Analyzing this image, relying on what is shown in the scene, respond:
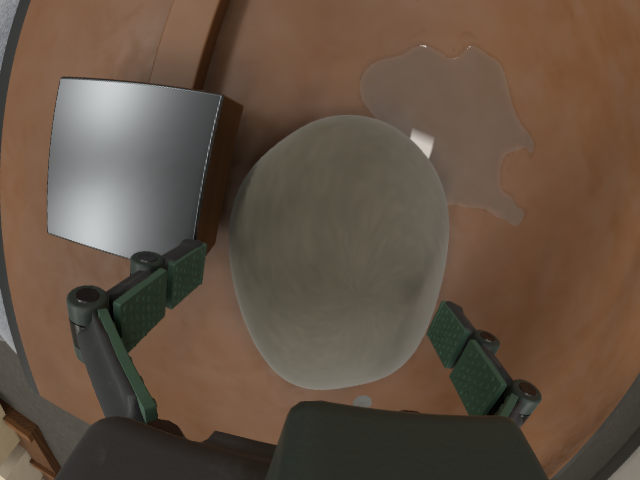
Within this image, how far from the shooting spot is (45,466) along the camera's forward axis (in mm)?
1800

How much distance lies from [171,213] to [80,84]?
96 mm

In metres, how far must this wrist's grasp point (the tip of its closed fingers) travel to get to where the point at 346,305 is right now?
0.028

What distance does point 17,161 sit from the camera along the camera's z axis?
0.211 meters

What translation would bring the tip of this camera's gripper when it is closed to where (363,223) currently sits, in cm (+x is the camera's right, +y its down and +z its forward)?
(2.4, -3.8, 0.5)

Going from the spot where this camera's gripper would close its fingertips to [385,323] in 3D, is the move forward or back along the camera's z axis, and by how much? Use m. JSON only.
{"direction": "forward", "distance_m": 0.034}

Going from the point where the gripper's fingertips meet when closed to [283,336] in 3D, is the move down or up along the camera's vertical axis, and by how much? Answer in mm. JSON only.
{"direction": "down", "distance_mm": 36}

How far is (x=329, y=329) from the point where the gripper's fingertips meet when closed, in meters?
0.040

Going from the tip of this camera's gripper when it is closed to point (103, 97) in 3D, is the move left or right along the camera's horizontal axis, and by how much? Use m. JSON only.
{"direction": "left", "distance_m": 0.117}

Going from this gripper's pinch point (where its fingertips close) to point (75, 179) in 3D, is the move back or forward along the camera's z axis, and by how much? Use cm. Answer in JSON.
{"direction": "back", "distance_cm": 2.8}

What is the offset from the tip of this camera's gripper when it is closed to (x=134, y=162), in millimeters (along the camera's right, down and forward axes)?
(-98, -69, -27)

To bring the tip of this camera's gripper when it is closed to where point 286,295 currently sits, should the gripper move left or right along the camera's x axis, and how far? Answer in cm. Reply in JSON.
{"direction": "left", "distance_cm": 2.1}

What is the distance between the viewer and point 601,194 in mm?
218

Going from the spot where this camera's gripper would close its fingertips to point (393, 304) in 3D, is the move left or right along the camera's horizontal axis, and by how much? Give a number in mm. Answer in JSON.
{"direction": "right", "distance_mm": 48}

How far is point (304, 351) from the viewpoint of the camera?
0.208m

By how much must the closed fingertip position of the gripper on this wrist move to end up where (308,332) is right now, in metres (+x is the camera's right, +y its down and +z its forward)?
(-0.008, 0.032, 0.029)

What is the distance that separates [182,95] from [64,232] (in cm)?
11.4

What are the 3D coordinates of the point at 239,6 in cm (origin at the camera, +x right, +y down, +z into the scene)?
(-5.9, -17.0, 18.1)

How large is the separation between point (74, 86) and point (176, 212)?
0.100 metres

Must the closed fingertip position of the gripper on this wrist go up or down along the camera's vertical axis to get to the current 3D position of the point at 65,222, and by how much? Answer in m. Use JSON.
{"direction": "up", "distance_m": 0.039}
